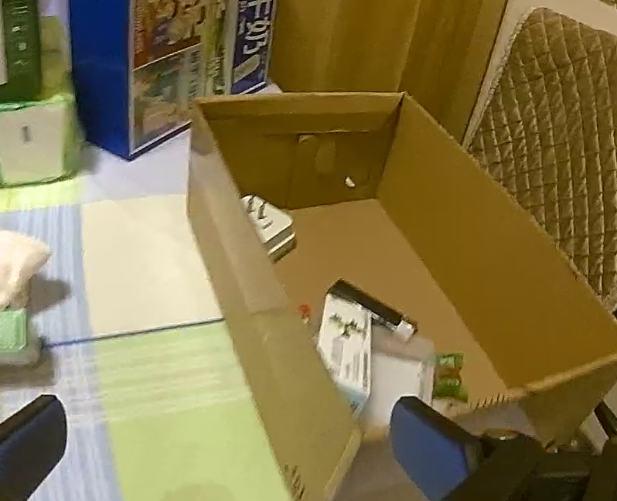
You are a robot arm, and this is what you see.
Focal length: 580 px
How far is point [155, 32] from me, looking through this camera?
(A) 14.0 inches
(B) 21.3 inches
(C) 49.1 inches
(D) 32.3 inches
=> (B) 21.3 inches
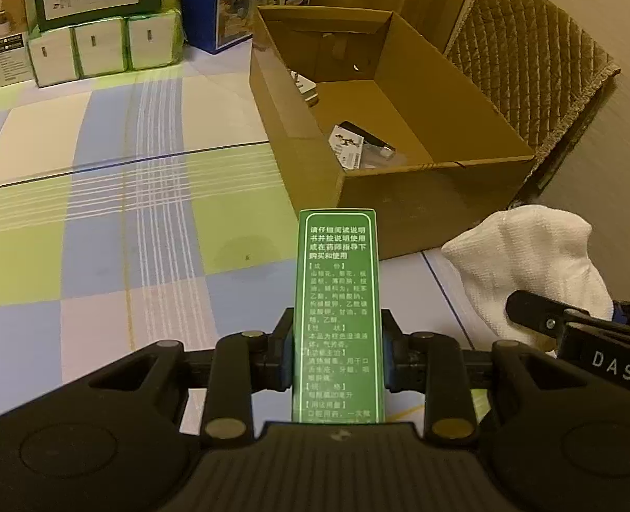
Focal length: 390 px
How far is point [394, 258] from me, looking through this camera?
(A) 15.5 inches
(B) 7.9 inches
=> (A) 15.5 inches
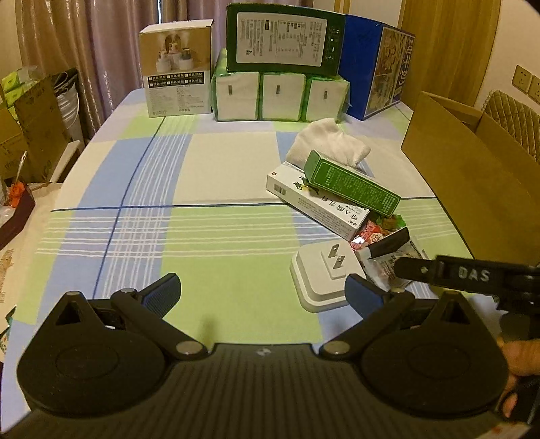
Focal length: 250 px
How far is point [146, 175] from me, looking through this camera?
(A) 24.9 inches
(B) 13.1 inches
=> (B) 13.1 inches
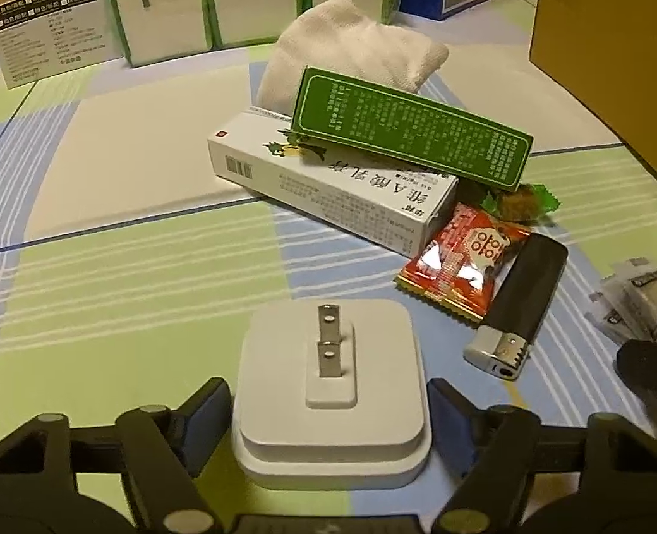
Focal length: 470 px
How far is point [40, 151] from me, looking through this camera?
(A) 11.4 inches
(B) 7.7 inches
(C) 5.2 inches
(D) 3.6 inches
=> (A) 11.4 inches
